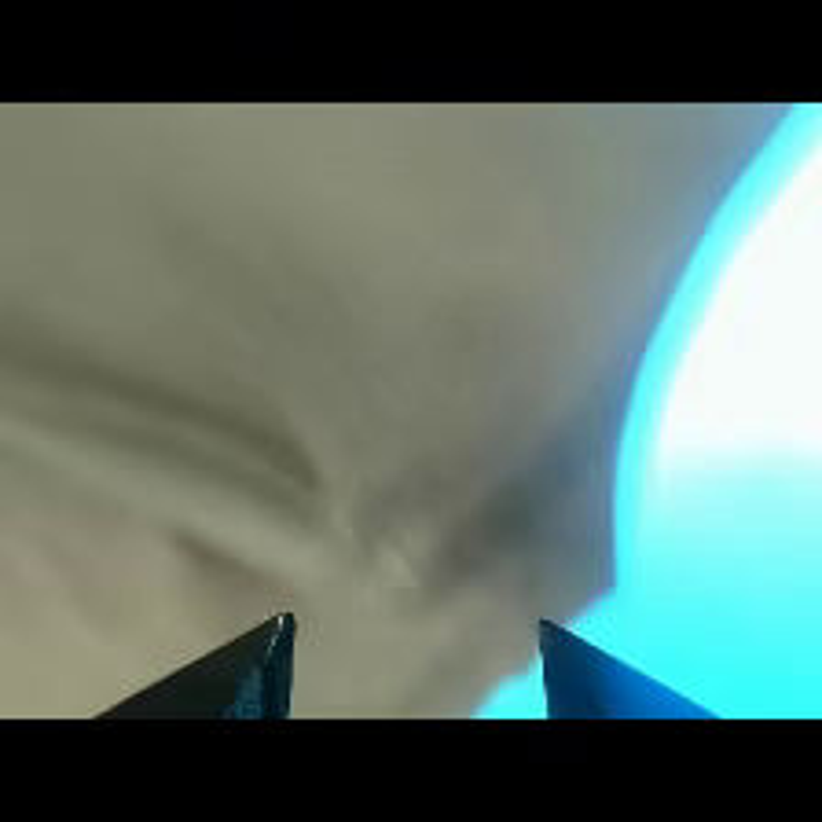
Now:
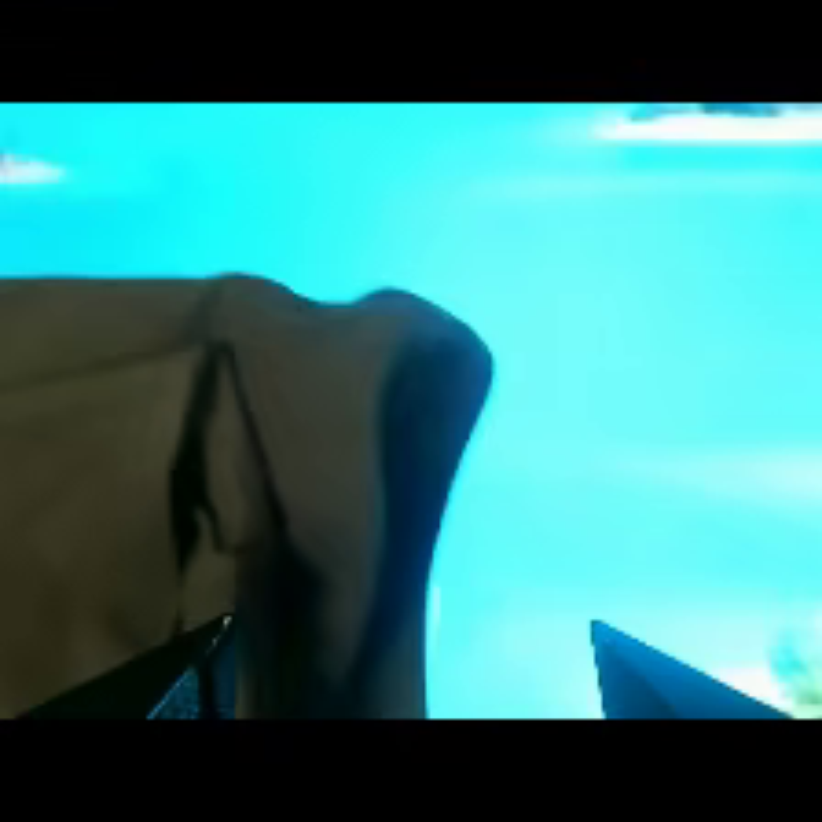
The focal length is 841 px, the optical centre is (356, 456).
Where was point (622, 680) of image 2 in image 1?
on the gripper
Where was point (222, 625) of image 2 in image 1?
on the gripper
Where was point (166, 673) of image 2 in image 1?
on the gripper
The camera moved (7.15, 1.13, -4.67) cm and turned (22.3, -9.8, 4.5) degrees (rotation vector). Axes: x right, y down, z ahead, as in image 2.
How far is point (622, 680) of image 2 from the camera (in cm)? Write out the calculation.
In image 1: it moves with the camera, so can't triangulate
Depth by eye ≈ 17.1 cm
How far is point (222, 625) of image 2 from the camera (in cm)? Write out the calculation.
In image 1: it moves with the camera, so can't triangulate
Depth by eye ≈ 18.7 cm
